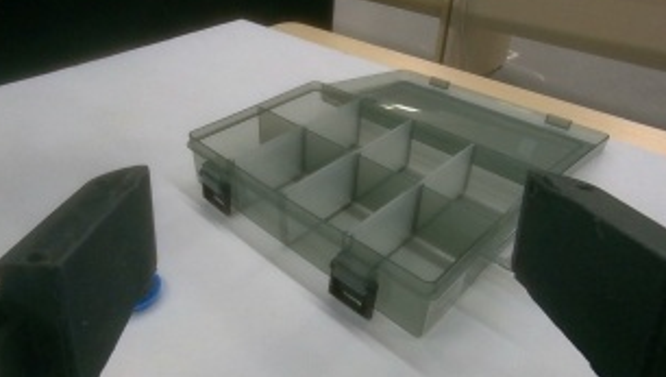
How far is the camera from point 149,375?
21.6 centimetres

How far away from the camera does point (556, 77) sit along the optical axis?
2239 millimetres

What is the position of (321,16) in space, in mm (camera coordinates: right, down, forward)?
(-40, -540, 1455)

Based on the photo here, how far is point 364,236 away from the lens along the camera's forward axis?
255 millimetres

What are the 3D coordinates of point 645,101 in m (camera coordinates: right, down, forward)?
(1.248, -0.354, 1.993)

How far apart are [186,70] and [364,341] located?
0.381 meters

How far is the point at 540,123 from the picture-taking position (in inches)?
16.56

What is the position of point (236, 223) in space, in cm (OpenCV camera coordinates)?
(-6.4, 2.2, 30.5)

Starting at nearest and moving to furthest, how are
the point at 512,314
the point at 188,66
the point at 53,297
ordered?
the point at 53,297, the point at 512,314, the point at 188,66

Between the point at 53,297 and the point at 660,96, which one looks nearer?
the point at 53,297

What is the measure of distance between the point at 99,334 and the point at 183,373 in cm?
16.6

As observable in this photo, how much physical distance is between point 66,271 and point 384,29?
2537 millimetres

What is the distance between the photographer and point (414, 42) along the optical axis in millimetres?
2330

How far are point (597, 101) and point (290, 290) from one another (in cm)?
220.7

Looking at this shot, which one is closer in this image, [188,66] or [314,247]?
[314,247]

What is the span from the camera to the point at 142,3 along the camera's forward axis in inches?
35.80

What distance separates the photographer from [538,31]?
5.182 feet

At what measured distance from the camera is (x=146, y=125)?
40.7 cm

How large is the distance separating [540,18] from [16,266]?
5.647 ft

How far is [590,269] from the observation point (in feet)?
0.268

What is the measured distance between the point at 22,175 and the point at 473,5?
173.6 cm

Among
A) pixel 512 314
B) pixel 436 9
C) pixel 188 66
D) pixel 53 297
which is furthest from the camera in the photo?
pixel 436 9

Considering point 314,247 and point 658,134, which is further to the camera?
point 658,134
